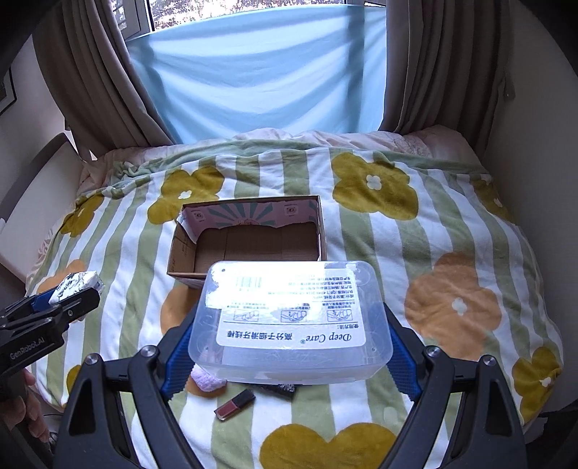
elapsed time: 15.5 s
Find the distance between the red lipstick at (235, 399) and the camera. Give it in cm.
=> 30.9
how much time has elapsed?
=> 15.5 s have elapsed.
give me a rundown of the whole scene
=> A black robotic gripper with blue pads is holding a clear plastic pack with an upside-down printed label over a bed. The bedding has green and white stripes with big yellow and orange flowers, and an open box and a few small items lie on it. Behind it there's a light blue cloth over a window with dark curtains on both sides, and another black gripper shows at the left edge.
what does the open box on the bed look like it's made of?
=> Cardboard, by the look of it.
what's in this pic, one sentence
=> A gripper holds a clear labelled plastic package above a bed with floral striped bedding, with an open box and some small items lying on it.
